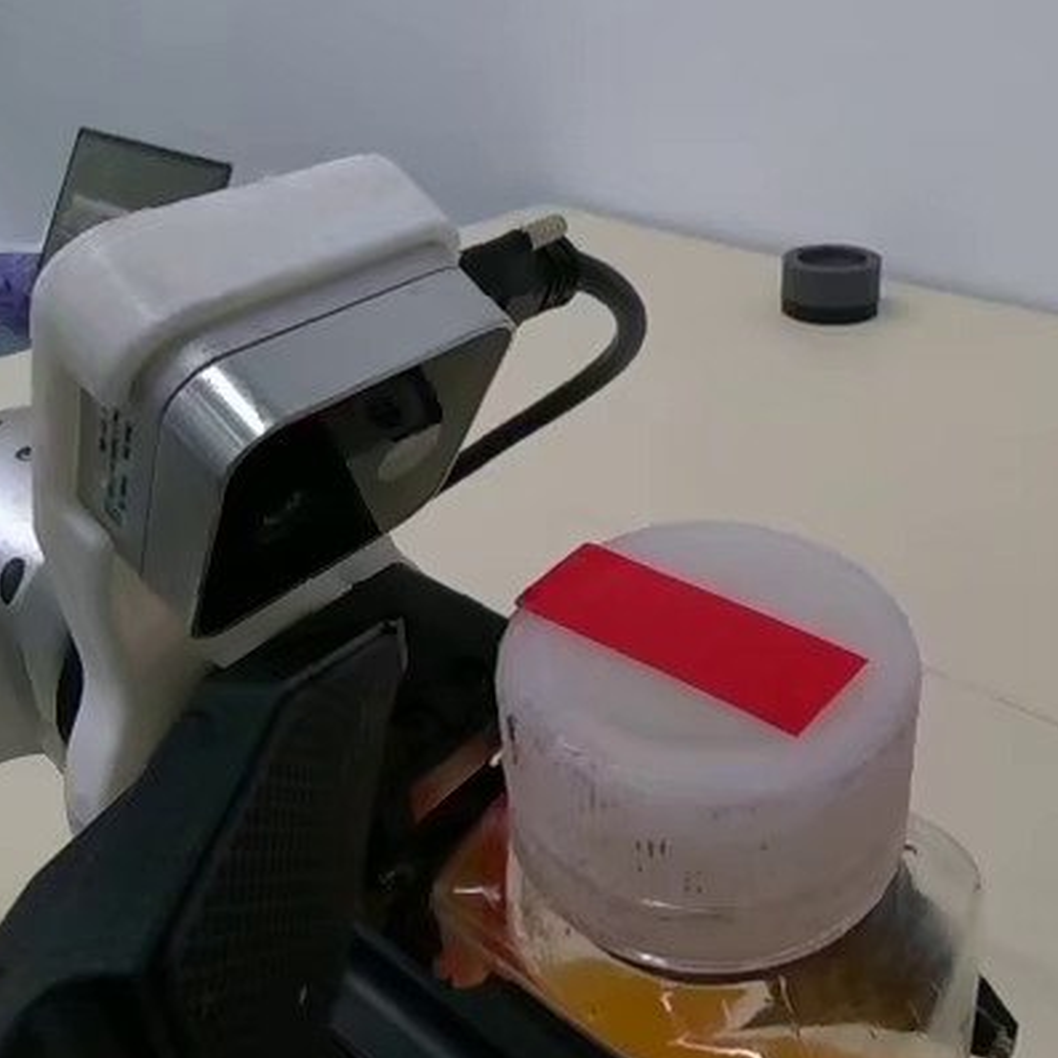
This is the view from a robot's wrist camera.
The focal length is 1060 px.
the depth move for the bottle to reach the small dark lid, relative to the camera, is farther
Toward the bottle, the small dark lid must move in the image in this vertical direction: down.
